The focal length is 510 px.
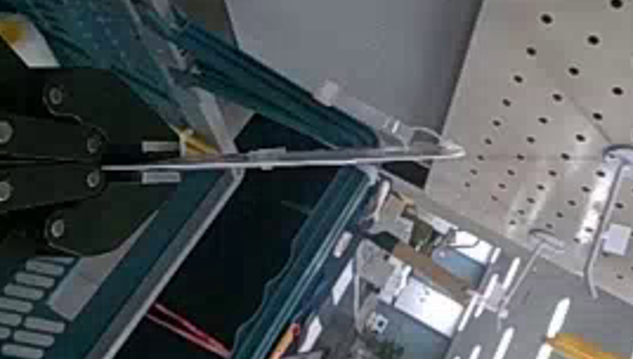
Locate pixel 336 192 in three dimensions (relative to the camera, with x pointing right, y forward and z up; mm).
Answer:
(9, 216, -5)

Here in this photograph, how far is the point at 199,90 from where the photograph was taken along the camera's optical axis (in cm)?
28.9

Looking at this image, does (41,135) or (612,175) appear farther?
(612,175)

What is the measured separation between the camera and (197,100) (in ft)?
0.965

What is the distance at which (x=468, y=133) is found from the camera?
0.420 m

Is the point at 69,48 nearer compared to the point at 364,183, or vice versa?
the point at 364,183

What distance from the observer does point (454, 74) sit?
415 millimetres

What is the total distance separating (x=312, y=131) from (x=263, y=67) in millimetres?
36

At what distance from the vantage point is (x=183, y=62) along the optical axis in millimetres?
266

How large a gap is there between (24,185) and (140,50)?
0.616 feet

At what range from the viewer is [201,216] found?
37.5cm

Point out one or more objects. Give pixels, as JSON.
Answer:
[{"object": "card", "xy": [310, 152]}]

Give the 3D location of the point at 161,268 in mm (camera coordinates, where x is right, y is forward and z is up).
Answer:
(-102, 363, -59)

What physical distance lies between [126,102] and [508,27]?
0.247m

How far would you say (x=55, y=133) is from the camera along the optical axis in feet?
0.365

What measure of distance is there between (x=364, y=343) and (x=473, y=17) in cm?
253.0

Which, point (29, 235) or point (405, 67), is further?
point (405, 67)

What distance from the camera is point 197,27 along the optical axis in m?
0.235
